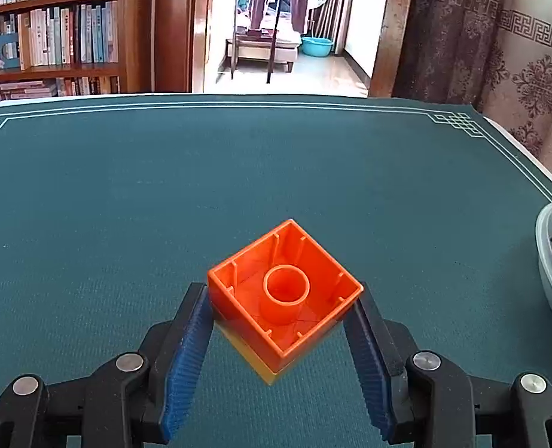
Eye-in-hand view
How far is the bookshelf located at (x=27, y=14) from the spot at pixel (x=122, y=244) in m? 1.231
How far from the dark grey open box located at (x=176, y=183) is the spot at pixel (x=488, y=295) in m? not in frame
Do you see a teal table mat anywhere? yes
